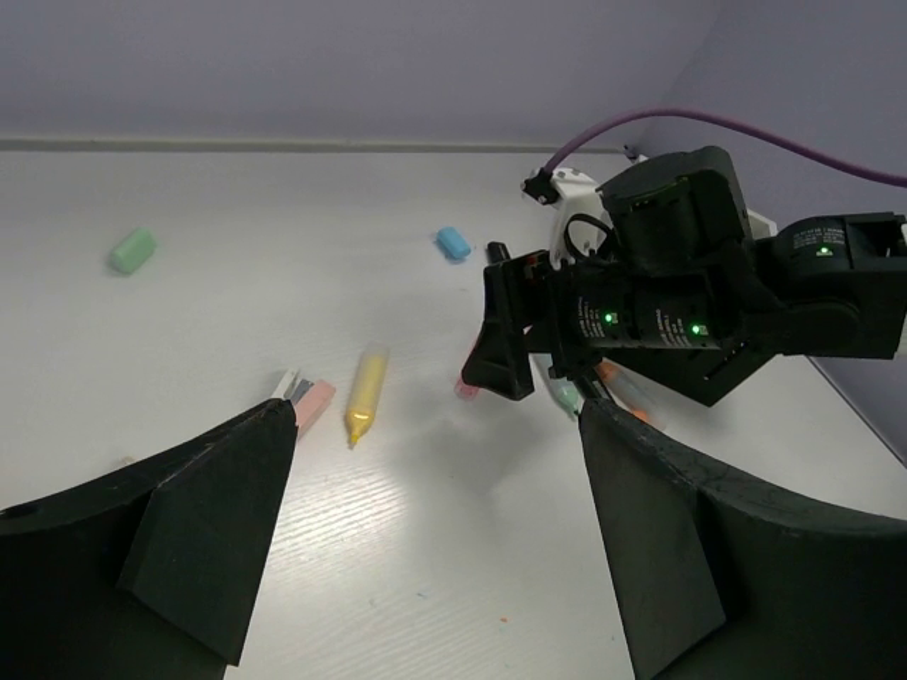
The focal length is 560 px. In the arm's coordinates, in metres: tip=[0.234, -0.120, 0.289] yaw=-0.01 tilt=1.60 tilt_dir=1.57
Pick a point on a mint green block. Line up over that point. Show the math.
Mint green block: pixel (139, 244)
Going straight down, the gripper lands at: (311, 647)
Offset right in the image ≈ -0.203 m
Offset up in the image ≈ 0.302 m
Image right, in the arm's axes = (cos(yaw), sin(yaw)) = (cos(-0.01), sin(-0.01)) = (1.000, -0.010)
Image up, in the arm's axes = (-sin(yaw), cos(yaw)) = (0.010, 1.000)
Move = offset right × image right + offset up × image up = -0.203 × (1.000, -0.010) + 0.302 × (0.010, 1.000) = (-0.200, 0.304) m
New position = tip + move = (0.234, -0.120) + (-0.200, 0.304) = (0.034, 0.184) m
Length of the move = √((-0.200)² + 0.304²) = 0.364 m
Already lined up (within 0.02 m)? 0.364 ≥ 0.02, so no
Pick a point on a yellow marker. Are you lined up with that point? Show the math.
Yellow marker: pixel (373, 364)
Going straight down, the gripper lands at: (311, 647)
Offset right in the image ≈ 0.017 m
Offset up in the image ≈ 0.226 m
Image right, in the arm's axes = (cos(yaw), sin(yaw)) = (cos(-0.01), sin(-0.01)) = (1.000, -0.010)
Image up, in the arm's axes = (-sin(yaw), cos(yaw)) = (0.010, 1.000)
Move = offset right × image right + offset up × image up = 0.017 × (1.000, -0.010) + 0.226 × (0.010, 1.000) = (0.019, 0.226) m
New position = tip + move = (0.234, -0.120) + (0.019, 0.226) = (0.253, 0.106) m
Length of the move = √(0.019² + 0.226²) = 0.227 m
Lined up (within 0.02 m)? 0.227 ≥ 0.02, so no
